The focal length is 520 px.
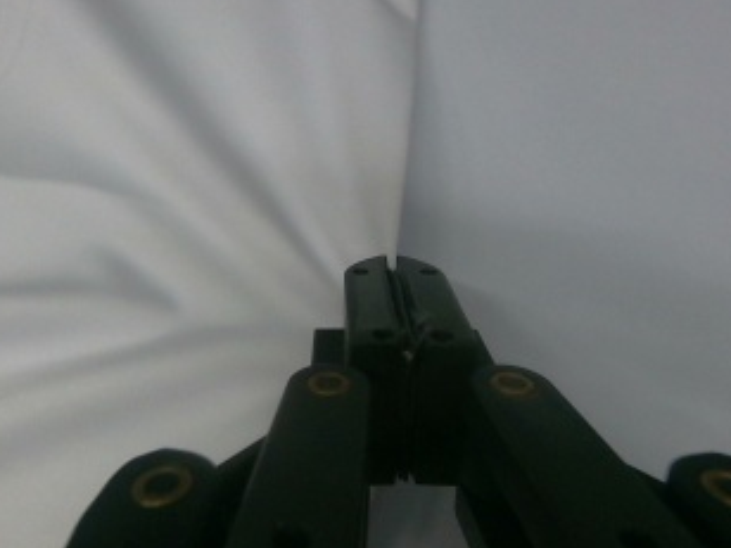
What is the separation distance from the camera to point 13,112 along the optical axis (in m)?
0.139

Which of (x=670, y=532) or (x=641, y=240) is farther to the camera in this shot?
(x=641, y=240)

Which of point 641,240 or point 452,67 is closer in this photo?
point 641,240

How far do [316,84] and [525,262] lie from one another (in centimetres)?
7.5

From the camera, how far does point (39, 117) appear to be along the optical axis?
138mm

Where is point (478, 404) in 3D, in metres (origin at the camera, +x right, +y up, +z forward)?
(0.015, -0.017, 0.070)

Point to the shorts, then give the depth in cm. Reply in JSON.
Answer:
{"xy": [134, 228], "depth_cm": 12.8}

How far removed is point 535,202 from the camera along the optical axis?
0.130 metres

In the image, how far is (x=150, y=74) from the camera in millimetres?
144

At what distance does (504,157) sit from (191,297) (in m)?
0.087

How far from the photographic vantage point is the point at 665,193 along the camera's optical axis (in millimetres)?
132

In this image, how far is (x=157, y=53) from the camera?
0.483 ft

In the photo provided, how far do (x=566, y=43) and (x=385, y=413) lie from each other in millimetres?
126

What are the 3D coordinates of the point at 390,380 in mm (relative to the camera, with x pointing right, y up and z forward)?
(4, -16, 78)

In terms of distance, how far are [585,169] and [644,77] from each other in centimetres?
3.7

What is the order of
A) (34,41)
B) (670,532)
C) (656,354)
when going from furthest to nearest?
(34,41) → (656,354) → (670,532)

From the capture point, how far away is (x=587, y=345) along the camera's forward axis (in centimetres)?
11.7

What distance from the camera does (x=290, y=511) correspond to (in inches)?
2.00
